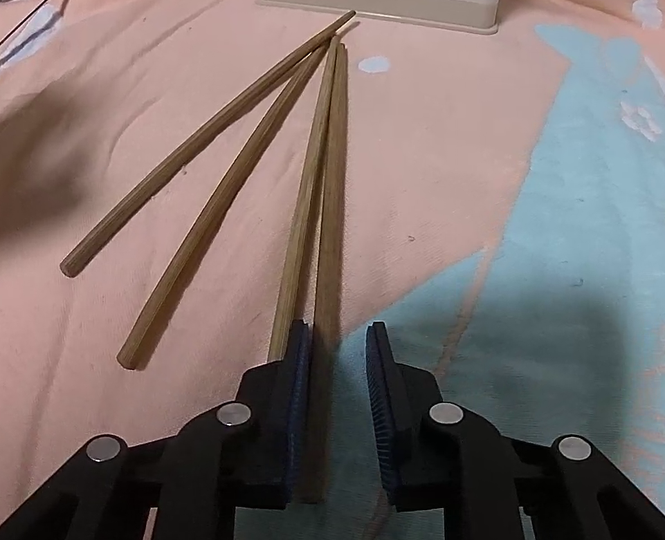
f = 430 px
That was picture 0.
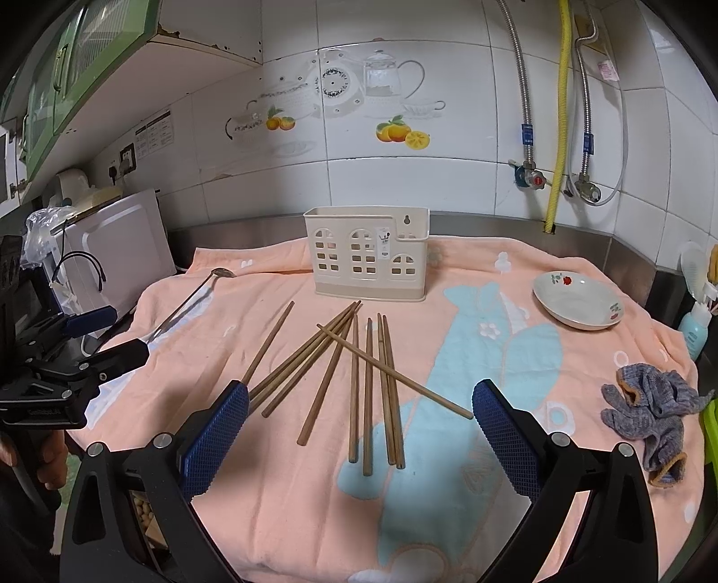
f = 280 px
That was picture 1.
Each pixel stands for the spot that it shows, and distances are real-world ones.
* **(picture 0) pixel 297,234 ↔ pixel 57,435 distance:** 113 millimeters
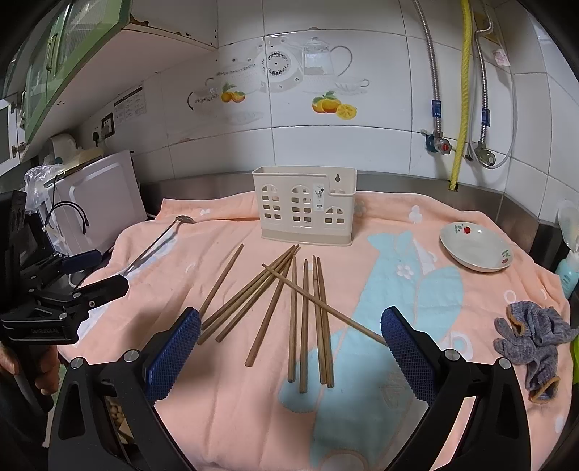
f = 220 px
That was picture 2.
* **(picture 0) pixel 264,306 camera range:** 139 millimeters
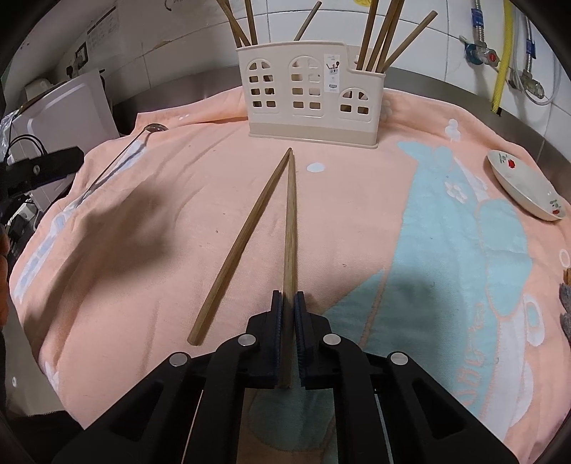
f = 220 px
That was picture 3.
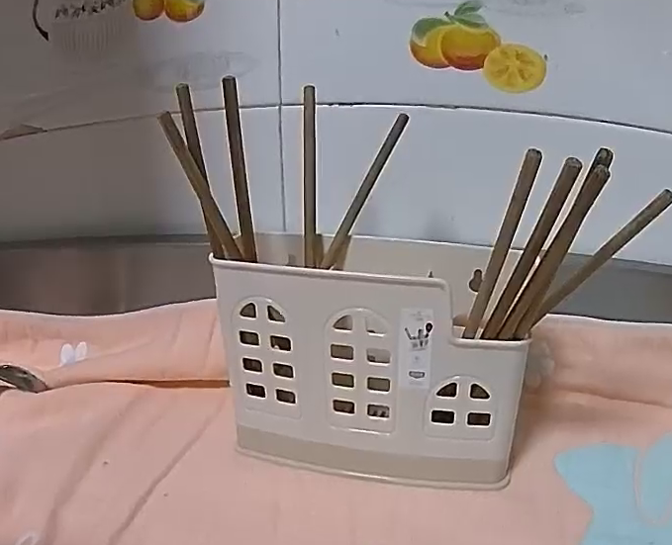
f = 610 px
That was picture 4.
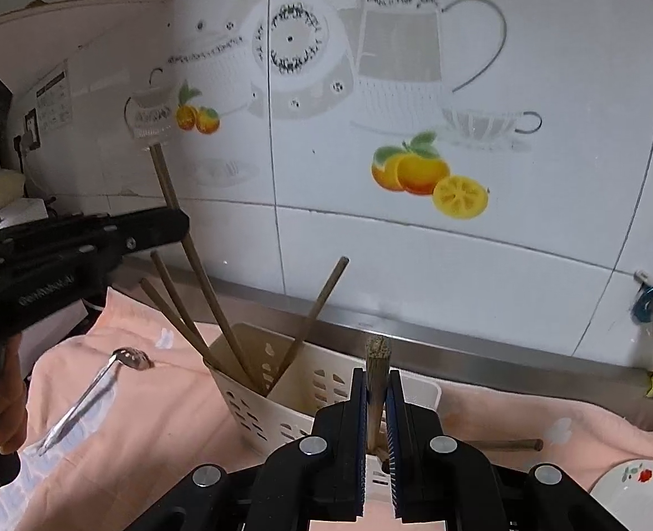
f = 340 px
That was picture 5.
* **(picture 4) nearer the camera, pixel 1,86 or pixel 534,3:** pixel 534,3
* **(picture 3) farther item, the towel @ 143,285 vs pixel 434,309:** the towel @ 143,285
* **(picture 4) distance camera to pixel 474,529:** 335 millimeters
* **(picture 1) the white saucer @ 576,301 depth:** 389 millimeters
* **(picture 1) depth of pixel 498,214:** 480 millimeters
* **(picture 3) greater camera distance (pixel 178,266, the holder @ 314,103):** the holder @ 314,103
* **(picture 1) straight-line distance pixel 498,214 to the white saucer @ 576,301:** 230 millimeters
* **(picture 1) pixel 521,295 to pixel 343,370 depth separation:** 111 millimeters
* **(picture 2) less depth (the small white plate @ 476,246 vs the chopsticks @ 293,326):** the chopsticks
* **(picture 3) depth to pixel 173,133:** 349 millimeters
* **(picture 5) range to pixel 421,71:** 223 millimeters
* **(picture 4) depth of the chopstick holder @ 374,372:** 356 millimeters
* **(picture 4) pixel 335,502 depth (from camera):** 362 millimeters
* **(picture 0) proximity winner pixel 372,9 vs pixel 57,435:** pixel 57,435
